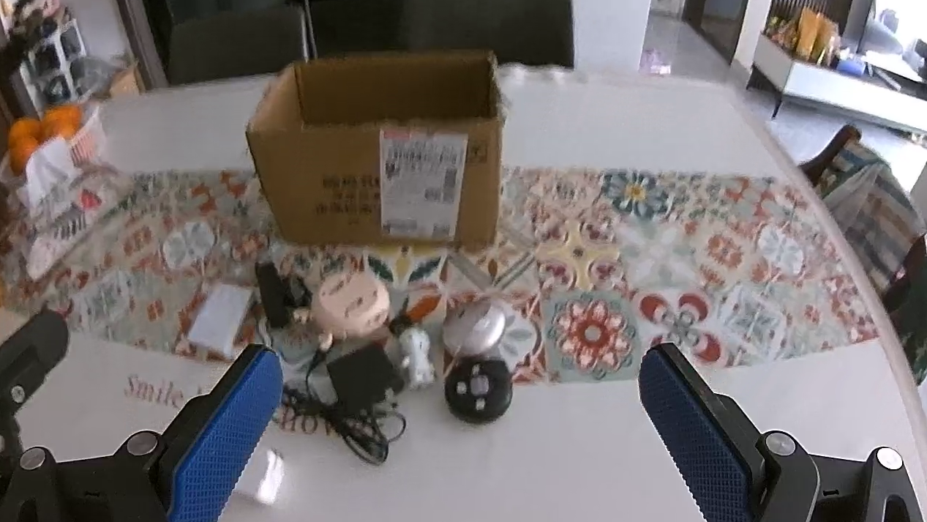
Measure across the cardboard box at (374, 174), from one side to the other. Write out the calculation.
Real size ≈ 20.7 cm
Opposite edges: (374, 54), (374, 244)
Size in the image = 244 - 54 = 190 px
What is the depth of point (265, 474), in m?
0.278
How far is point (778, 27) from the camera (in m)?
1.964
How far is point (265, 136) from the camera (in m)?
0.372
